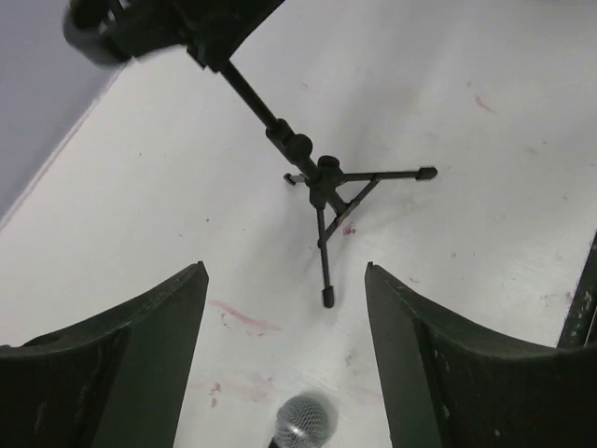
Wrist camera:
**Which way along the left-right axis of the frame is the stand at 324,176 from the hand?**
right

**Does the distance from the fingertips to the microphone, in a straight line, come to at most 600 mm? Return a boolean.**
true

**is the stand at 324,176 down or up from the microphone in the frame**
up

